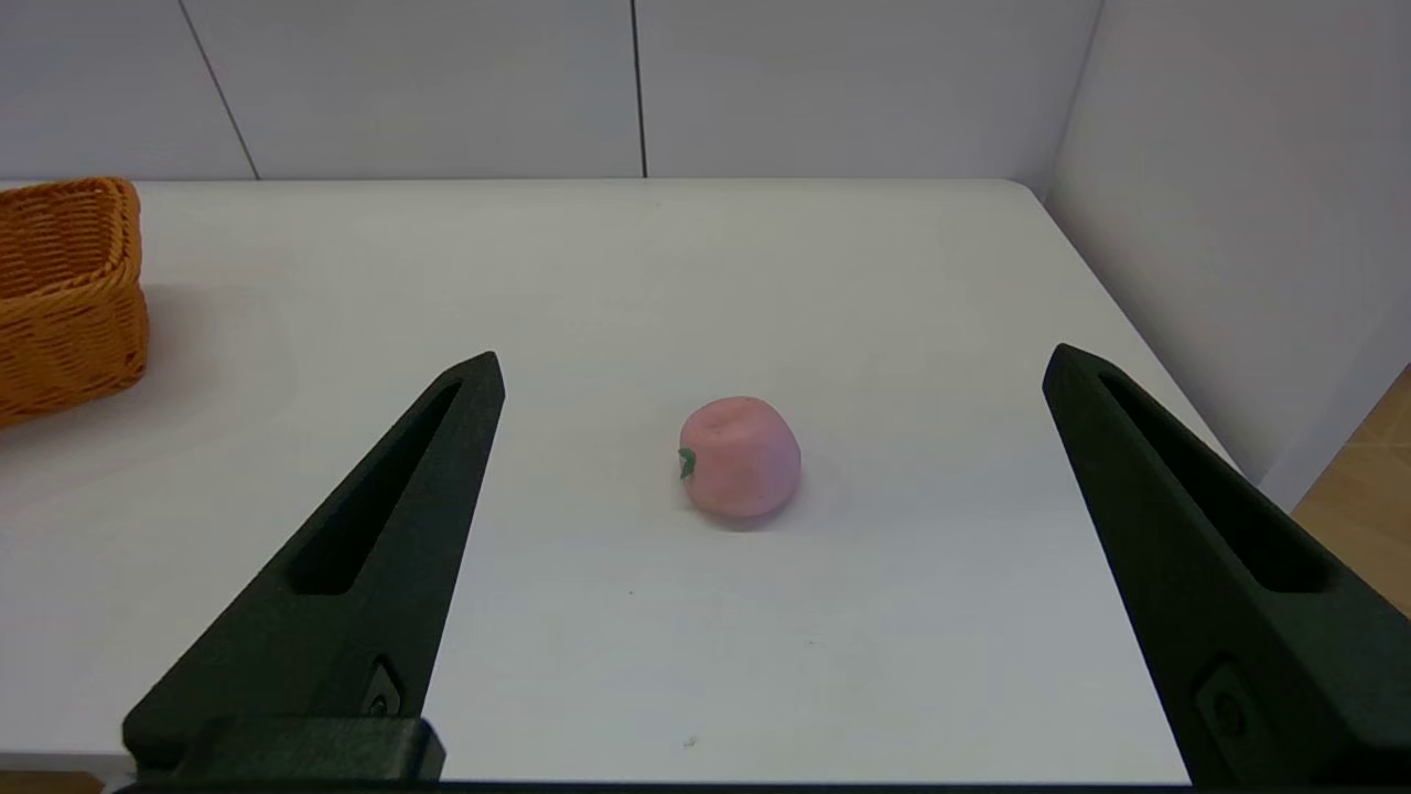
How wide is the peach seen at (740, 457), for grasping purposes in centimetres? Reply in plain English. Width-wise, the peach seen at (740, 457) comes in at 5.7 cm.
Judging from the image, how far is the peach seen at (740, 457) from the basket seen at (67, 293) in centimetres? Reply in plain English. The peach seen at (740, 457) and the basket seen at (67, 293) sit about 40.1 cm from each other.
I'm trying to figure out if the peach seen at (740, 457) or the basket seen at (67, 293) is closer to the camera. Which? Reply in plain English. For the peach seen at (740, 457) versus the basket seen at (67, 293), closer to the camera is the peach.
